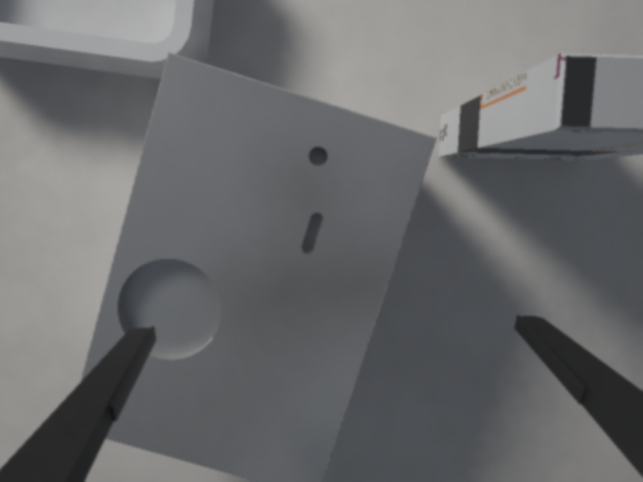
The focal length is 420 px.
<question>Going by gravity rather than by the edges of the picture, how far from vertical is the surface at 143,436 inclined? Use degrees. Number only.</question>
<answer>90</answer>
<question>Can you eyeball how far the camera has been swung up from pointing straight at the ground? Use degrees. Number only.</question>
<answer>8</answer>
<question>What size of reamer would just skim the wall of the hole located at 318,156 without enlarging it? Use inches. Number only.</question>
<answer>0.2</answer>
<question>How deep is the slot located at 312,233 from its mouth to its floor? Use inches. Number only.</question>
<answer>0.2</answer>
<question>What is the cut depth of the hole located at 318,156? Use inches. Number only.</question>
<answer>0.3</answer>
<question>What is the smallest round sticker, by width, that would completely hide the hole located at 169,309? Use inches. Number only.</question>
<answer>1.3</answer>
